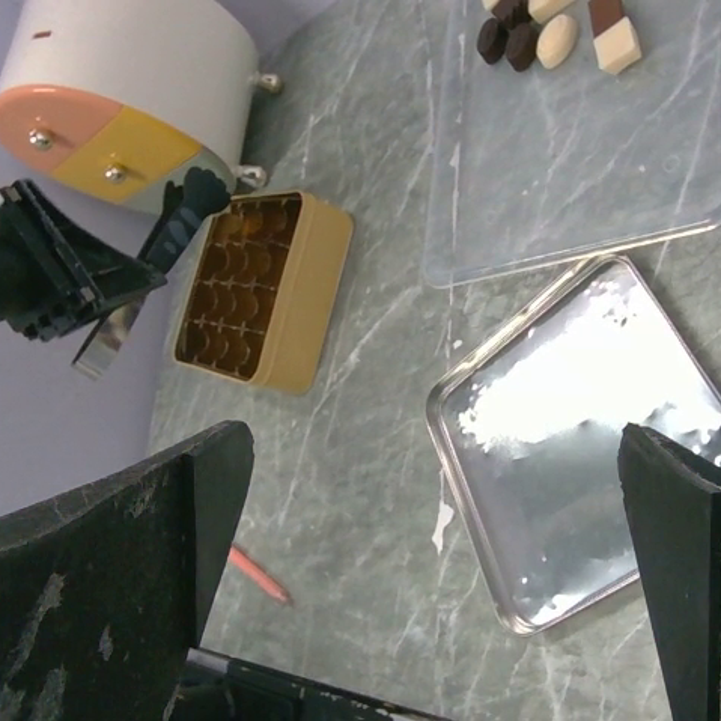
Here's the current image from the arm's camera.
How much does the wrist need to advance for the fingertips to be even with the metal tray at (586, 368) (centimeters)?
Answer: 17.8 centimeters forward.
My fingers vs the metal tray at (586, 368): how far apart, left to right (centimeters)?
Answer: 8.5 centimeters to the right or so.
